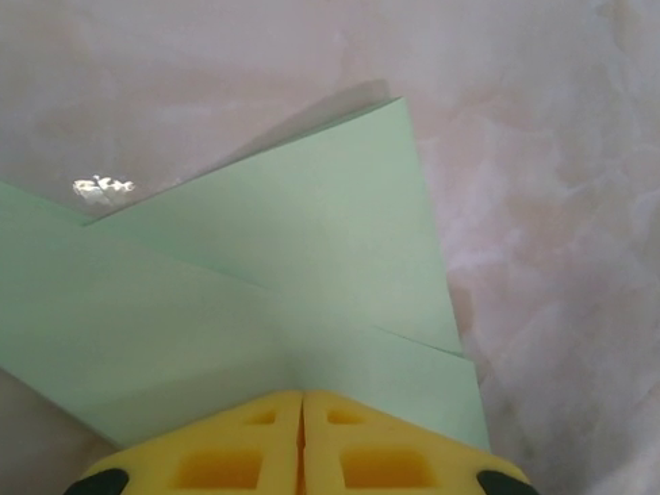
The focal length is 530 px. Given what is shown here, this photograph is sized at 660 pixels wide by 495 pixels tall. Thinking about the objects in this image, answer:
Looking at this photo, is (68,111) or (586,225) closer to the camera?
(68,111)

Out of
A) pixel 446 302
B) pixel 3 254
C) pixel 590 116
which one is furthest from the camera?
pixel 590 116

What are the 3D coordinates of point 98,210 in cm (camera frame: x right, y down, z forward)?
(-3.2, -0.5, 7.1)

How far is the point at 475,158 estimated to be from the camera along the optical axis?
0.11 metres

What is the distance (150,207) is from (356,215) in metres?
0.04

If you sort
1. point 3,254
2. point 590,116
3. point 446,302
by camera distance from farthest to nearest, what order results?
1. point 590,116
2. point 446,302
3. point 3,254

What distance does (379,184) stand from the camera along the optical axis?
0.10 m

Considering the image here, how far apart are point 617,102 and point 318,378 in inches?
4.33

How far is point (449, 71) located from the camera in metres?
0.11

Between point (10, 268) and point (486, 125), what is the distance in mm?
93

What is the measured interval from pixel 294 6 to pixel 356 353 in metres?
0.06

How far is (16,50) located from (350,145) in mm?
53

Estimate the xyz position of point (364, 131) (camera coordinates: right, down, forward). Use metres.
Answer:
(0.006, -0.021, 0.095)

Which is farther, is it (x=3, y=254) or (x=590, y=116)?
(x=590, y=116)

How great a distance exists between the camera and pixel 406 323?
10.7 centimetres

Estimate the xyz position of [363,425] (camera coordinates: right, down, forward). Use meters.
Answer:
(0.005, 0.026, 0.078)

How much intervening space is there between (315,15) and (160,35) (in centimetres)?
2.7

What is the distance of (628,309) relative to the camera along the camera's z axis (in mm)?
162

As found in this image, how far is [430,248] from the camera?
0.11 meters

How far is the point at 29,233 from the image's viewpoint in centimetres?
6.6

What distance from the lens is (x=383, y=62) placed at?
95mm

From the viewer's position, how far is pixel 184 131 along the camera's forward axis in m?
0.08
